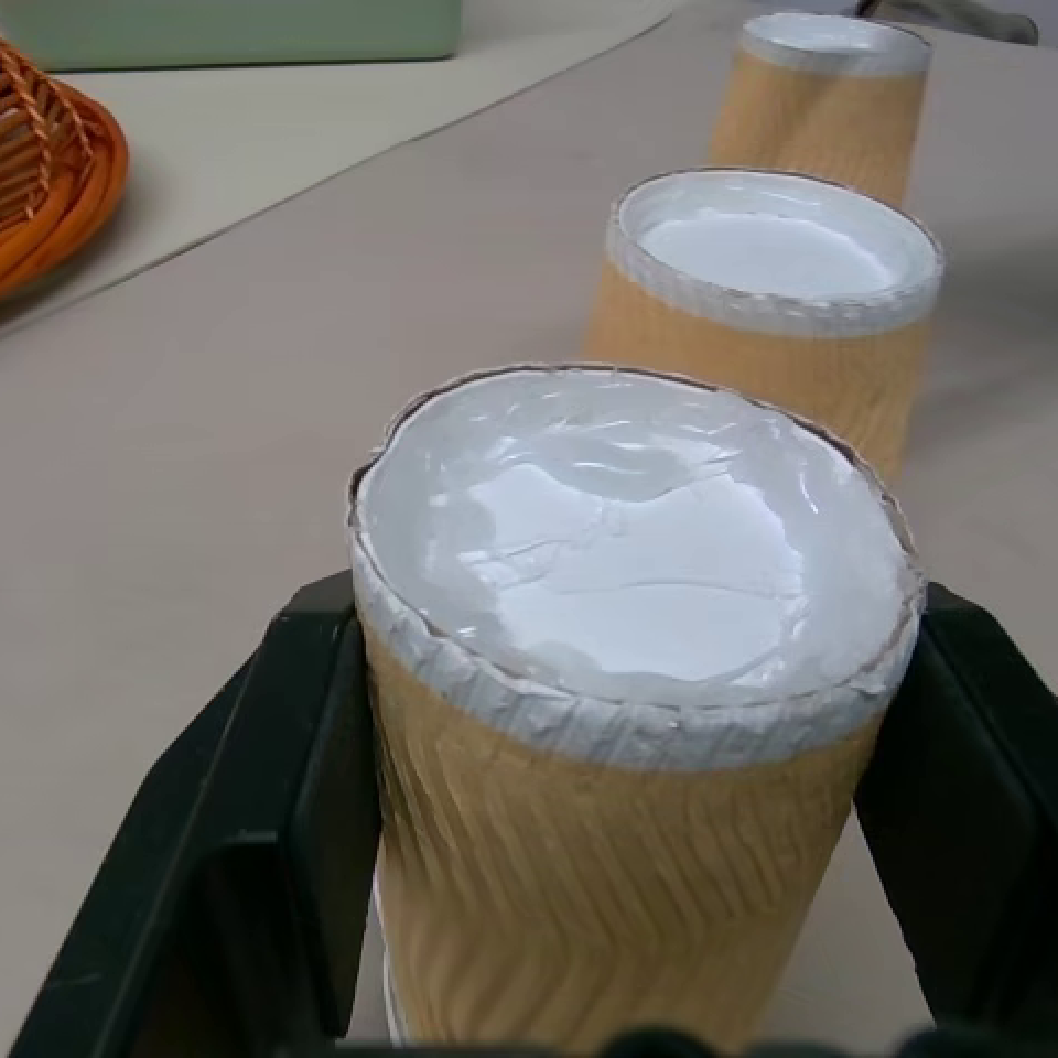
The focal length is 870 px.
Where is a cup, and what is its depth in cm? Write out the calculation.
Position in the image: (642, 589)
Opposite edges: (376, 715), (890, 700)
Size in pixels = sqrt((890 - 376)^2 + (715 - 700)^2) = 514 px
Real size: about 4.3 cm
Distance from the camera = focal length * real size / size in pixels = 870 * 4.3 / 514 = 7.3 cm
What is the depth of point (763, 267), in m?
0.137
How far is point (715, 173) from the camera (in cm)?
16.0
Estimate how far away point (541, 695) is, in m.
0.062
